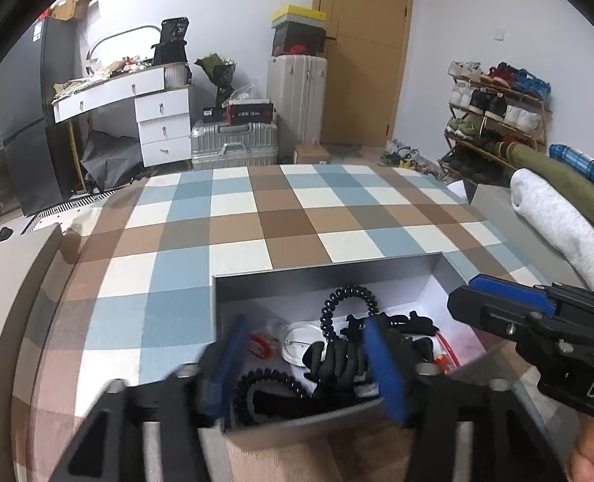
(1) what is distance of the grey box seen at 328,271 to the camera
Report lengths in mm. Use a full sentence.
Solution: From where the picture was taken, the grey box seen at 328,271 is about 172 millimetres away.
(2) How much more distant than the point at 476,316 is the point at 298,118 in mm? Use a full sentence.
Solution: Measured from the camera, the point at 298,118 sits behind the point at 476,316 by 1372 millimetres.
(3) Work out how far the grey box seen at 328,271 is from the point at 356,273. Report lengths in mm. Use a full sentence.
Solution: The 3D distance between the grey box seen at 328,271 and the point at 356,273 comes to 24 millimetres.
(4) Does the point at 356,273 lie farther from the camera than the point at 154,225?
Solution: No
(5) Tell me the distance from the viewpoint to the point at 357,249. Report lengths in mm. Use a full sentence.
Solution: The point at 357,249 appears at a camera distance of 292 millimetres.
